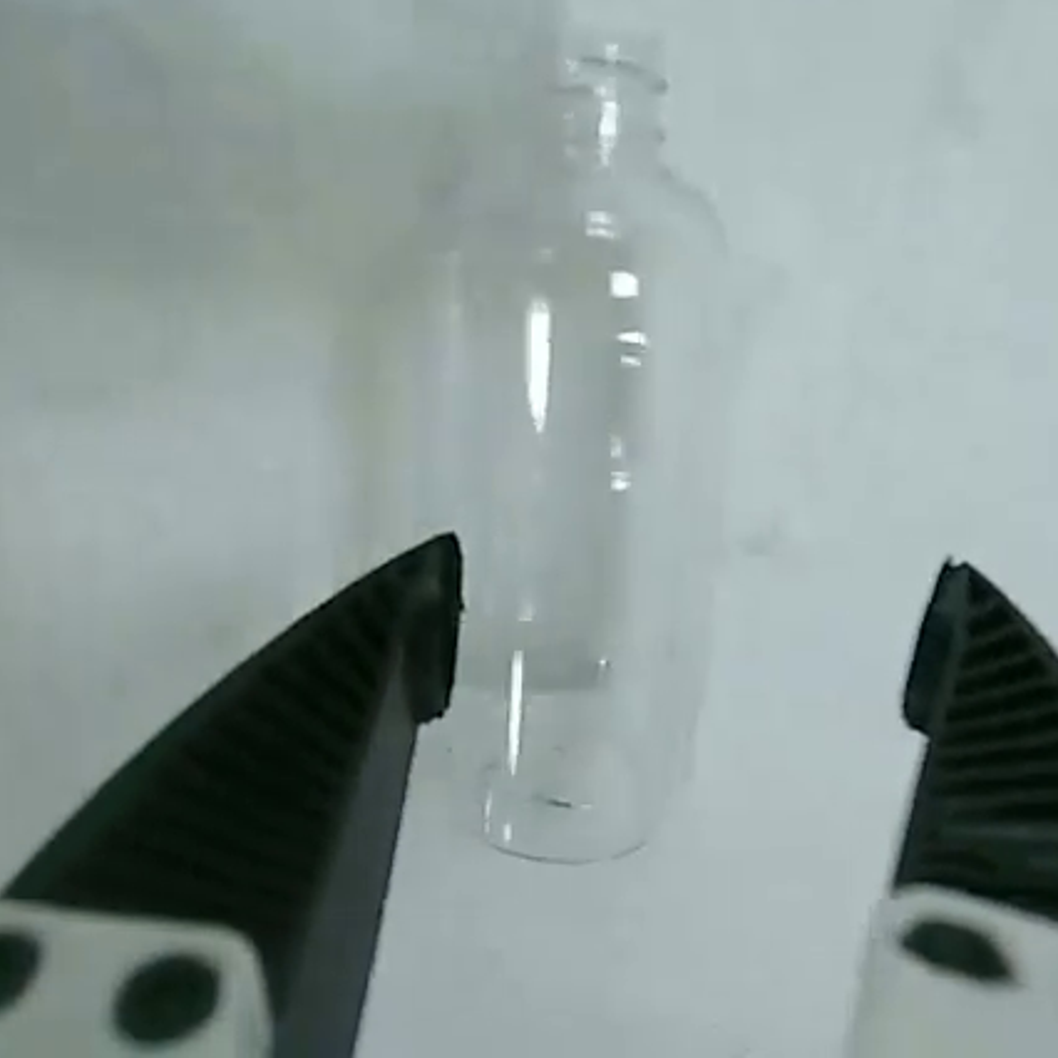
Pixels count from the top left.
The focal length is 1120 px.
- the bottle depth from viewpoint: 17.5 centimetres.
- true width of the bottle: 4.7 centimetres.
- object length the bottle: 13.9 centimetres.
